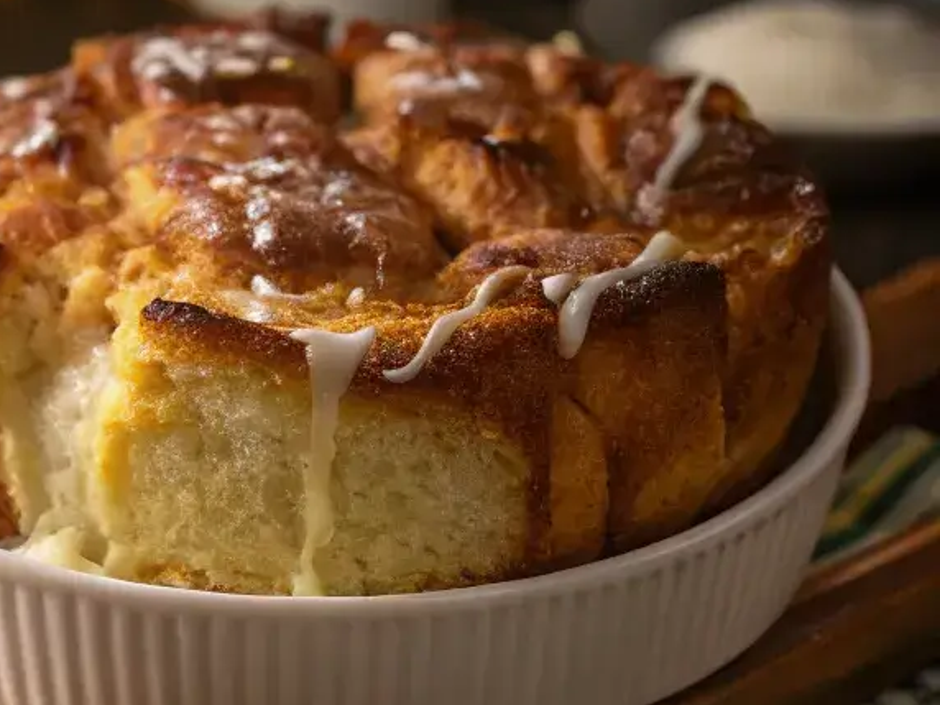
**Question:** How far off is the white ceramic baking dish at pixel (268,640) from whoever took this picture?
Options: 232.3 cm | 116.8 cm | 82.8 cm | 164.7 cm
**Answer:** 82.8 cm

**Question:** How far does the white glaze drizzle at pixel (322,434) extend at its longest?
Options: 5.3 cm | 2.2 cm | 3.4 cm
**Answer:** 5.3 cm

